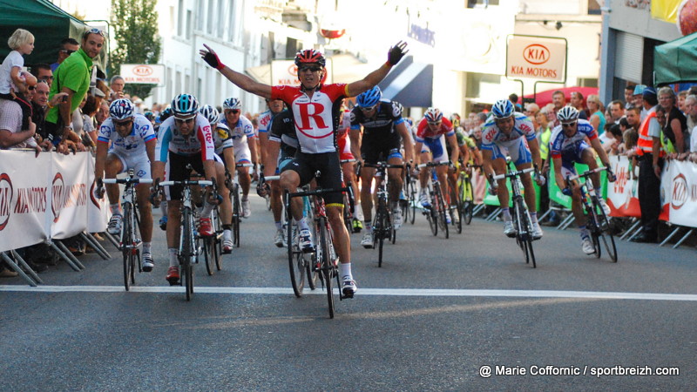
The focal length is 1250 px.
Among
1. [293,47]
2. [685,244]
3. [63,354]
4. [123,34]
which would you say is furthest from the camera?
[293,47]

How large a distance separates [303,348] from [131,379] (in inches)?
53.7

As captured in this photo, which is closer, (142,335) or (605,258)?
(142,335)

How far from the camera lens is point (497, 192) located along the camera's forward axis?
14.7 m

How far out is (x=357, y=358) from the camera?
23.9 ft

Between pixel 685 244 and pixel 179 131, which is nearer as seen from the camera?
pixel 179 131

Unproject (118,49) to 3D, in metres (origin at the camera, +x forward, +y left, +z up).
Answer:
(42.75, 7.87, 5.03)

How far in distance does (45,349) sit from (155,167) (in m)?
3.20

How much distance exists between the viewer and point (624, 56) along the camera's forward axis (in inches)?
1216

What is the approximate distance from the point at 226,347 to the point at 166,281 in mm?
3842

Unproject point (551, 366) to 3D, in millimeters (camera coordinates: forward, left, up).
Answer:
(7055, -1146, -964)

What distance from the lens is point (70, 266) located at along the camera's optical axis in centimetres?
1255

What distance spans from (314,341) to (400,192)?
7.70m

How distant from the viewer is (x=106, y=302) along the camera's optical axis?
9789 millimetres

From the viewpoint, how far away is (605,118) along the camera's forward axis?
21.7 meters

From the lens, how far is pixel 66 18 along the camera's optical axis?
13.9 metres

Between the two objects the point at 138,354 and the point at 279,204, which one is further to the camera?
the point at 279,204

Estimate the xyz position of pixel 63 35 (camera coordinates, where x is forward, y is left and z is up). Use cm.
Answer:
(1397, 320, 180)

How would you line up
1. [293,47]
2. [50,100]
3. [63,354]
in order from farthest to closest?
[293,47], [50,100], [63,354]

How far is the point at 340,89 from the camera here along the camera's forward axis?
9625 millimetres

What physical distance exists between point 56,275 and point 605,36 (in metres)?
22.6

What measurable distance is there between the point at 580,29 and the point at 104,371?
37.3 meters

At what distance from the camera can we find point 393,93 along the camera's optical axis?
33.5 m
